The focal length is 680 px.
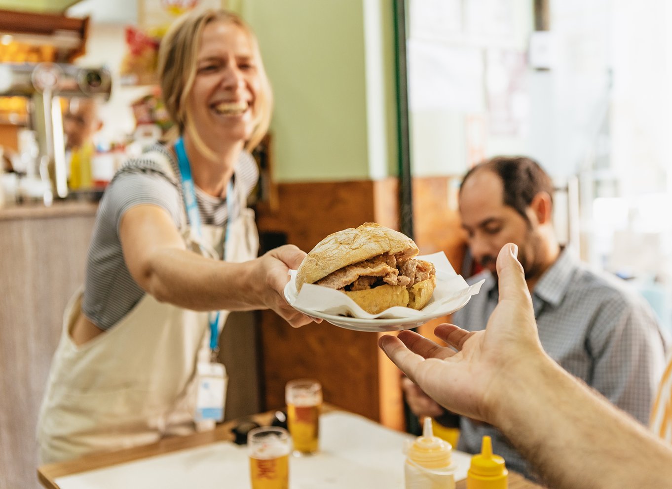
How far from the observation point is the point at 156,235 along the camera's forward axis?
1.30 metres

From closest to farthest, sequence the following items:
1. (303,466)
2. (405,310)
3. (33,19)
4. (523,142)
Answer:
(405,310) < (303,466) < (523,142) < (33,19)

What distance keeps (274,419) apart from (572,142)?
1714 millimetres

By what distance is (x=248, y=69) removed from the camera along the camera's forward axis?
5.56ft

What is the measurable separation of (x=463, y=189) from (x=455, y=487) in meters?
0.95

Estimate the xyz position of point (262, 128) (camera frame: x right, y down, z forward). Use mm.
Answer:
(-194, -305, 1795)

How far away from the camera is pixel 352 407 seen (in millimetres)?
2643

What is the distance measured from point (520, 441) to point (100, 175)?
257 centimetres

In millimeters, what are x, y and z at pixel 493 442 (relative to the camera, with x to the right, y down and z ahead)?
(402, 505, 1742)

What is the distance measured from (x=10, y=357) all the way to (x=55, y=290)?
285 mm

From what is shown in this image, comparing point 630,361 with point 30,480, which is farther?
point 30,480

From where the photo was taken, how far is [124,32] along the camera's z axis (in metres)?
5.06

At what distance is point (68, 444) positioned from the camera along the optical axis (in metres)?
1.64

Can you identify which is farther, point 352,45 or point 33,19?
point 33,19

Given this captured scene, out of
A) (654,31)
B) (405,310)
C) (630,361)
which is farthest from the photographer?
(654,31)

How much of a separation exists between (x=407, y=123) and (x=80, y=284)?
1.38 m

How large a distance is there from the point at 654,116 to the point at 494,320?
1.88 metres

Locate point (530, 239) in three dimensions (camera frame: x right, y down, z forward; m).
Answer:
(0.53, -0.01, 1.87)

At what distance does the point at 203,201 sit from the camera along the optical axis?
168cm

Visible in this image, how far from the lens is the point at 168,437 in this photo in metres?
1.70

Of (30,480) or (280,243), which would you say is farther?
(280,243)

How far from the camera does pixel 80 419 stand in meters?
1.64

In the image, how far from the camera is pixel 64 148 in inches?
122
